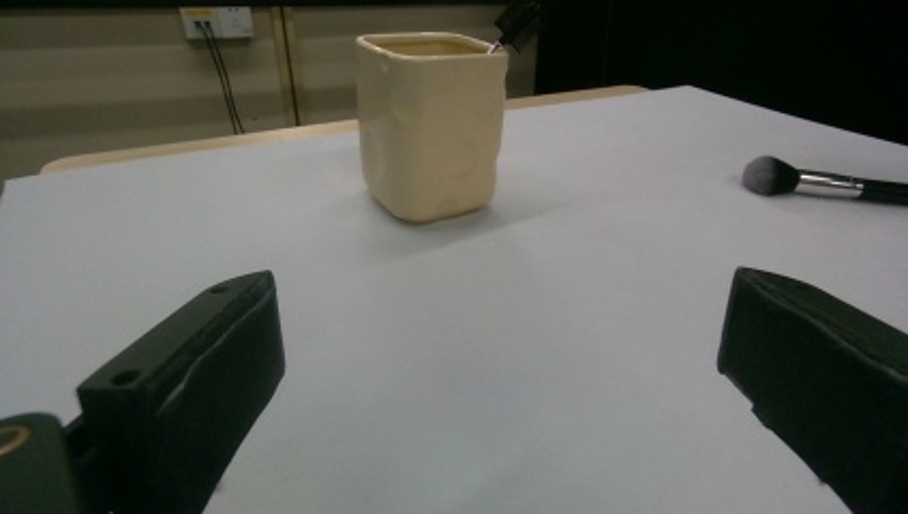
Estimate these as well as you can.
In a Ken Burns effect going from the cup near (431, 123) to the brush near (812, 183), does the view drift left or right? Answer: right
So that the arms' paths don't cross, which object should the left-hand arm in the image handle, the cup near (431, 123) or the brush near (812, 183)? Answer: the cup
